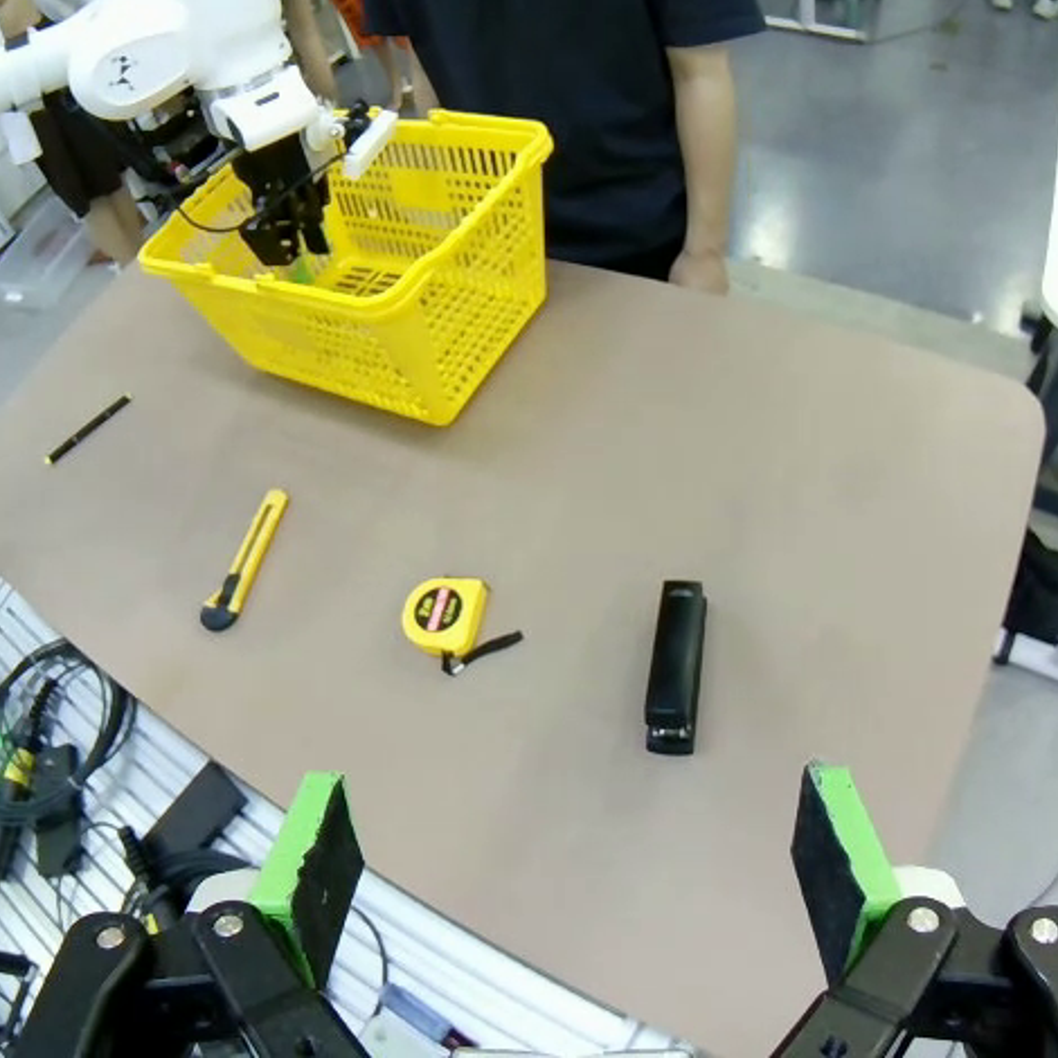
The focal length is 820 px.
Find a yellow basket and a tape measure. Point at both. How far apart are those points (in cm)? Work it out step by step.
Yellow basket: pixel (399, 320), depth: about 58.2 cm
Tape measure: pixel (444, 608), depth: about 61.5 cm
Gap in the image plane: about 21.6 cm
Depth gap = 61.5 - 58.2 = 3.3 cm
Straight-line distance = sqrt(gap in the image plane^2 + depth gap^2) = sqrt(21.6^2 + 3.3^2) = 21.9 cm
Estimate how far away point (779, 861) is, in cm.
49.0
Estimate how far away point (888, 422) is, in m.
0.65
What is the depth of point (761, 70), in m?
2.73
